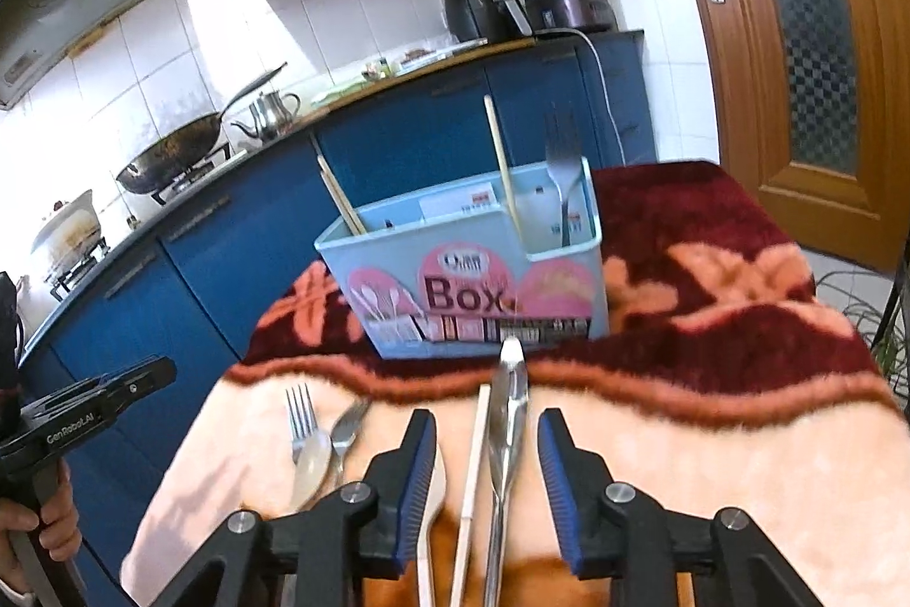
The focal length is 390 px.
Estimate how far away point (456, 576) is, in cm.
15.5
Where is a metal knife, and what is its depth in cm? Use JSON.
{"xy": [509, 391], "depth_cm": 23.5}
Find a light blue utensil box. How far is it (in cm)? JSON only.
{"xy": [449, 285], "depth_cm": 24.6}
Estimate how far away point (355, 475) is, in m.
0.223
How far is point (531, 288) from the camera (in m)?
0.240
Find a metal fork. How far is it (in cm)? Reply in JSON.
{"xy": [304, 425], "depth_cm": 26.4}
